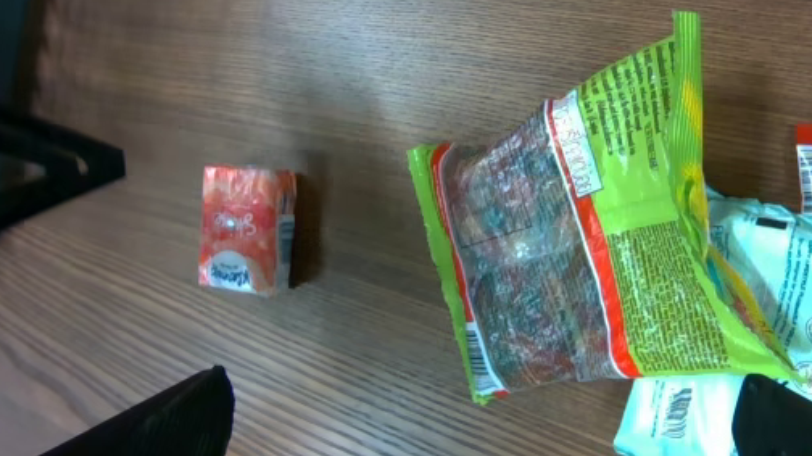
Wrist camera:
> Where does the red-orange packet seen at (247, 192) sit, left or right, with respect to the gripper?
Left
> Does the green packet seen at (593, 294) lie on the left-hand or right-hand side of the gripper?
Right
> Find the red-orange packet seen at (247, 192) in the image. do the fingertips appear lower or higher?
Lower
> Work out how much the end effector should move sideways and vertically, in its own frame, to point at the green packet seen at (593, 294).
Right by 4.6 cm, then down by 5.4 cm
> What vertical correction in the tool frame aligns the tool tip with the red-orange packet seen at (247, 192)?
Down by 4.6 cm
